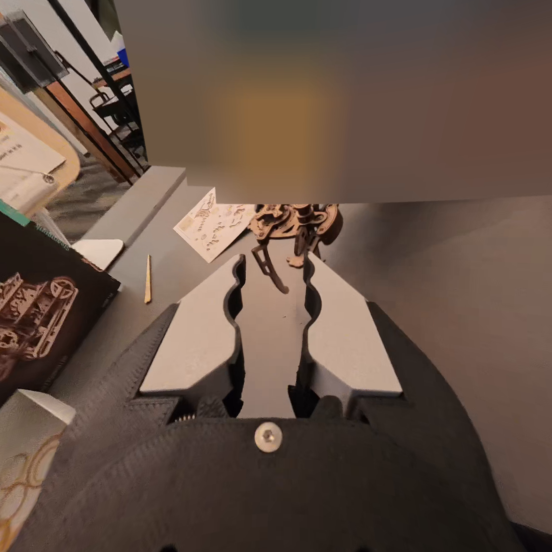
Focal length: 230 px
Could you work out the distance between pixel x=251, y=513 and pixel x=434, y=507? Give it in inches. 1.3 inches
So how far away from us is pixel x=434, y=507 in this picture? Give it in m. 0.041 meters
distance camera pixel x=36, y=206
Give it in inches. 12.2 inches
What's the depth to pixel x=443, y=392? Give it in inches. 2.4 inches
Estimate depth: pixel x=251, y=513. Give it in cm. 4.0 centimeters
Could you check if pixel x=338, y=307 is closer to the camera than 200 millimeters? Yes
